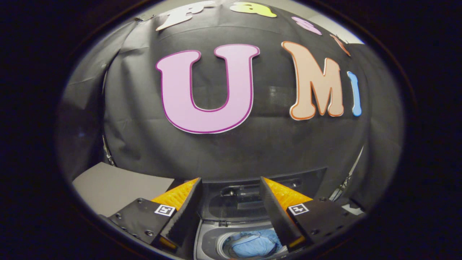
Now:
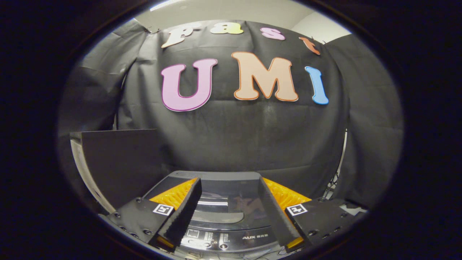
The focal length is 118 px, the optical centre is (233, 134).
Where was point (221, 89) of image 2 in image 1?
[266, 98]
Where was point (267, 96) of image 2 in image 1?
[322, 112]
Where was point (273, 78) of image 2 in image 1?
[328, 86]
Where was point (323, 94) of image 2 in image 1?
[359, 105]
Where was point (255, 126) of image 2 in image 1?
[302, 151]
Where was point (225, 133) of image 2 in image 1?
[268, 162]
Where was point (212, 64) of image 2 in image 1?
[251, 55]
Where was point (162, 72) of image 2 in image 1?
[159, 64]
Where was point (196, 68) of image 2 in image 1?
[222, 59]
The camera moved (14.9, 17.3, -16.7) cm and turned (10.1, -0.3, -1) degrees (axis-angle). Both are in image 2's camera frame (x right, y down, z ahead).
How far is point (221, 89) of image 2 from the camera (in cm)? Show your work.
Same point in image 1: (266, 98)
Lens distortion: too large to triangulate
Depth by eye ≈ 47.8 cm
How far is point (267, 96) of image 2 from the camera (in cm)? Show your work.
Same point in image 1: (322, 112)
Lens distortion: too large to triangulate
Depth by eye ≈ 49.0 cm
